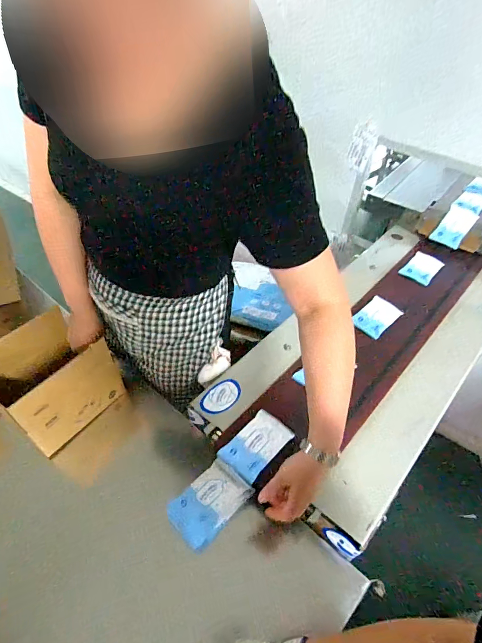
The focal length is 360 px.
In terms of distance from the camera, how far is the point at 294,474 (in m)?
0.541

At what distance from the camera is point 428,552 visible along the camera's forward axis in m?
1.021

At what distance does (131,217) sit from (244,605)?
0.843 meters

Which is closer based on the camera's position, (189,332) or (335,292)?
(335,292)

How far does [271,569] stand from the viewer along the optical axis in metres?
0.738

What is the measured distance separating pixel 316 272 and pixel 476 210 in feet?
4.246

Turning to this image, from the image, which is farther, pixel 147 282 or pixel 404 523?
pixel 404 523

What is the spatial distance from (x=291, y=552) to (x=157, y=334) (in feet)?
1.884

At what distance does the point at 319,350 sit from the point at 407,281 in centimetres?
79.6

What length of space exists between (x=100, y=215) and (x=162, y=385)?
0.411m

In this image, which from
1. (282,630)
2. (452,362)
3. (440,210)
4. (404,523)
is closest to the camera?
(282,630)

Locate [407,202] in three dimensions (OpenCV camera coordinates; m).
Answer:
(0.625, -0.429, 1.446)

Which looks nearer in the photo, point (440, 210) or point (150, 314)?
point (150, 314)

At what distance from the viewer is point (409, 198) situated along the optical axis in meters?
1.433

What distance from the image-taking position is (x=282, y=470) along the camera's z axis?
0.544m

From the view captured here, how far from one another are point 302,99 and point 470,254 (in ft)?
2.818

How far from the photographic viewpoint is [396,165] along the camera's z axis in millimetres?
1451

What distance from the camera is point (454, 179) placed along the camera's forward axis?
1.516 meters

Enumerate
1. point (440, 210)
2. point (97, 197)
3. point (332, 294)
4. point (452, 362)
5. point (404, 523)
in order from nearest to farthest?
point (332, 294) < point (97, 197) < point (404, 523) < point (452, 362) < point (440, 210)

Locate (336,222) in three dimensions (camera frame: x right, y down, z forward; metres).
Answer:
(0.413, -0.412, 1.659)

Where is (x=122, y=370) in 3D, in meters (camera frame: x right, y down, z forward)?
(-0.299, 0.130, 0.873)

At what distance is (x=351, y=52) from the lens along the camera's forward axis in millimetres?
1349

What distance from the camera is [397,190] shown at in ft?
4.794
